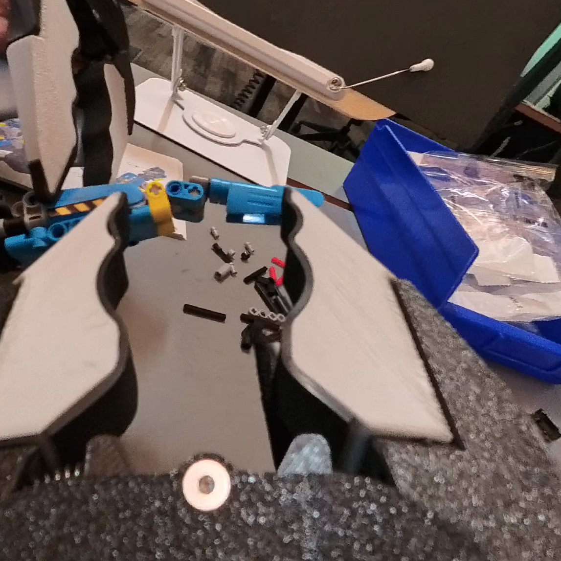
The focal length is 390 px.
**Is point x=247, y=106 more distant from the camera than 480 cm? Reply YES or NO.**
NO

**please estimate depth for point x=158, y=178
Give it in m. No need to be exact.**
0.35 m or so.

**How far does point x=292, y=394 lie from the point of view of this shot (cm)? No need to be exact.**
Estimated at 8 cm.

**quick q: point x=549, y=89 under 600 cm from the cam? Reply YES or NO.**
YES

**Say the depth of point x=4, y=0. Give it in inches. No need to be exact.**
It's 6 in away.

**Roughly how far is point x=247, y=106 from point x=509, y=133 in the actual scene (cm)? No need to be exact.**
I'd say 131 cm.

